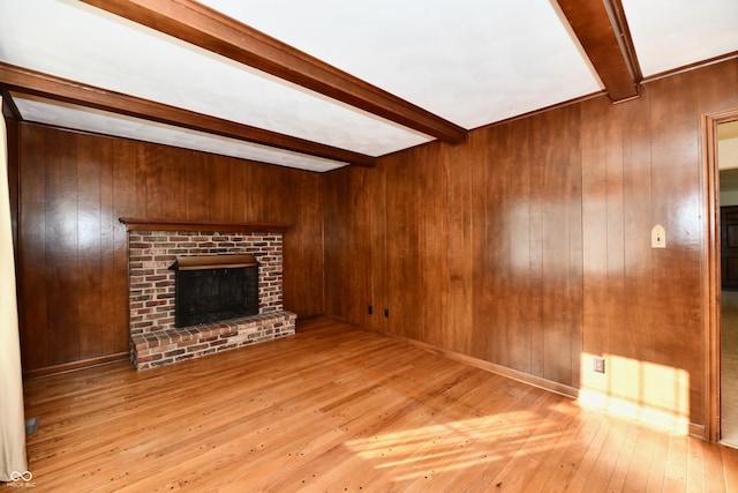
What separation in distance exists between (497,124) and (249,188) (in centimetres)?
331

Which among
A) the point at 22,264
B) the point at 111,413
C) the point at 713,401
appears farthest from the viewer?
the point at 22,264

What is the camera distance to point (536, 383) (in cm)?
287

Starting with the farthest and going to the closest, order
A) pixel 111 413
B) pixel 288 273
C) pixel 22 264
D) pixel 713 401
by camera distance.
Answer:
pixel 288 273 > pixel 22 264 > pixel 111 413 > pixel 713 401

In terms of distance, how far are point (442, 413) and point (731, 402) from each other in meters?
2.30

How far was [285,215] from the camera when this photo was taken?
4922 millimetres

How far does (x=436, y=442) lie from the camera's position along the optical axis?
6.88 feet

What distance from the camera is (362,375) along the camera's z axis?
3.10m

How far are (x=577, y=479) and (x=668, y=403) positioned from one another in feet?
3.54

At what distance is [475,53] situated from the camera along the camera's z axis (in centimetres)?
196

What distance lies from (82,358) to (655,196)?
5.41 m

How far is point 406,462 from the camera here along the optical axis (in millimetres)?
1916

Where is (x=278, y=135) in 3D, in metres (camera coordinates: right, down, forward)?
(-0.98, -1.19, 3.39)

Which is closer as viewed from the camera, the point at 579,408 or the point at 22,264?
the point at 579,408

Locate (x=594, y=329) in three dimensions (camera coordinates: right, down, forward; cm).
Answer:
(184, 68, 256)

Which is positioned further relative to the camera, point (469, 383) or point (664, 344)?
point (469, 383)

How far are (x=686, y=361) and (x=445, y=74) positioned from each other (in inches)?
102

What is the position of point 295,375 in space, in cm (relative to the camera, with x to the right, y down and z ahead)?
(-72, 127, 311)

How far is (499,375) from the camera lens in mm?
3090

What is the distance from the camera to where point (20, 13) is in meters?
1.59

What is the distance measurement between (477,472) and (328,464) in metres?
0.88

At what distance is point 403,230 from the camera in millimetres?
4062

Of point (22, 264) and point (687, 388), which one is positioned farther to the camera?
point (22, 264)
